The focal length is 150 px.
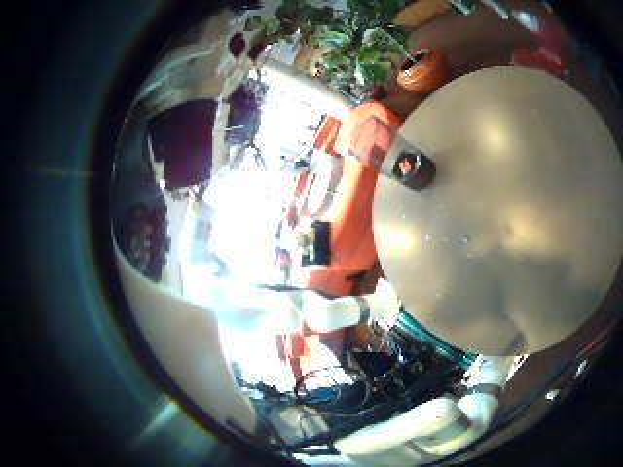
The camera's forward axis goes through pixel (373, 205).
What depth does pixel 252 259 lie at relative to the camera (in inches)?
138.87

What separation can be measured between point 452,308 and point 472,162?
0.390 meters

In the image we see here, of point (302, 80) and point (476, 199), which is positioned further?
point (302, 80)

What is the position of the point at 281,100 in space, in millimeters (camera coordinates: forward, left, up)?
(3250, 2762, 3141)

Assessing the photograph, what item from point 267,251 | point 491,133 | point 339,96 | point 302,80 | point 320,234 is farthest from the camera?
point 267,251

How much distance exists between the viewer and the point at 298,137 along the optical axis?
4122mm

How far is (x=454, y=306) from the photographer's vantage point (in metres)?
0.287

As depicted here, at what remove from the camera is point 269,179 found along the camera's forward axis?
4.241 metres

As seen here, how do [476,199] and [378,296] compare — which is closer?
[476,199]

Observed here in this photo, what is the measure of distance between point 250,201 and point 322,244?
4609 mm

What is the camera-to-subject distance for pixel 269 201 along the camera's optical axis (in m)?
4.266

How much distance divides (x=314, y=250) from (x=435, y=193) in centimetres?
91.9

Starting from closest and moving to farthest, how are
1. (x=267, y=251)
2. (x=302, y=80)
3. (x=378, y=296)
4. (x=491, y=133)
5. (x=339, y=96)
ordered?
(x=491, y=133) → (x=378, y=296) → (x=302, y=80) → (x=339, y=96) → (x=267, y=251)

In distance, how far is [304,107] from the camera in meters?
3.838

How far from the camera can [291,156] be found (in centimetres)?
426.8

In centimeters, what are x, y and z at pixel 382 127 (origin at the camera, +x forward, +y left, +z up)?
(31.3, -2.0, 18.1)

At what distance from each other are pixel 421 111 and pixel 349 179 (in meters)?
0.740

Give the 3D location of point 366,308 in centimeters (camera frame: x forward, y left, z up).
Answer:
(41.5, 2.3, -33.6)

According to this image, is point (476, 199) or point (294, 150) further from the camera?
point (294, 150)

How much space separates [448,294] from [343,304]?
300mm

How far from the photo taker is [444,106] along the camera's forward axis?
1.505 feet

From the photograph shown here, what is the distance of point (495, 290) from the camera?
9.07 inches

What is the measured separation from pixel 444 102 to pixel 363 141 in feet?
1.377
